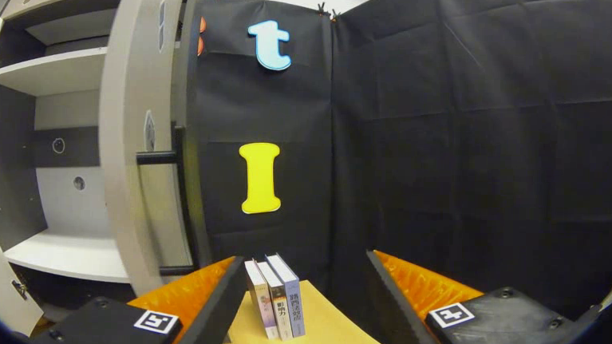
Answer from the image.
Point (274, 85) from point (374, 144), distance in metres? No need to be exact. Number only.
0.53
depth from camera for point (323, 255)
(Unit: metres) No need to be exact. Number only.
1.25
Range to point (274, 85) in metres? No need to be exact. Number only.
1.07
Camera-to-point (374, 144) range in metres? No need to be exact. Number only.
1.02
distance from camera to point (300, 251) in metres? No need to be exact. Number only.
1.19
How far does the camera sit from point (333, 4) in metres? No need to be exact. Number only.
1.20
